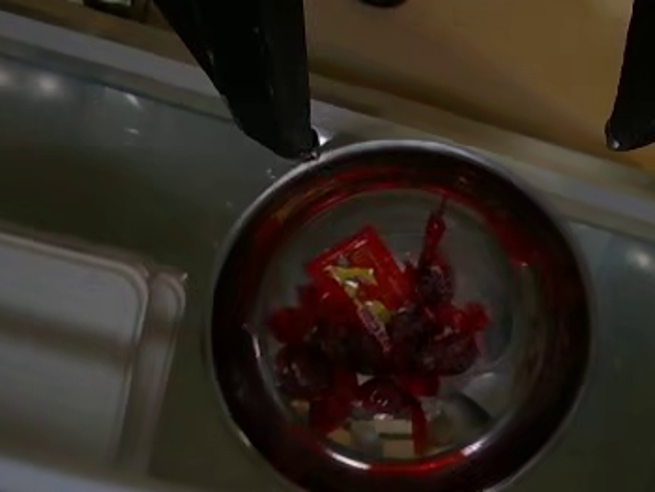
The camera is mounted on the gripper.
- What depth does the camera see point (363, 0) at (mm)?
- 683mm.
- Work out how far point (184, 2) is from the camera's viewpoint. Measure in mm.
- 82mm.
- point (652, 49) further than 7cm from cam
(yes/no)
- Yes.
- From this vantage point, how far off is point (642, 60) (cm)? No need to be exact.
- 9cm.
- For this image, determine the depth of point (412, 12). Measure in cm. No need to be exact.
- 69cm.
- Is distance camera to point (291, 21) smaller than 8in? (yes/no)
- Yes.
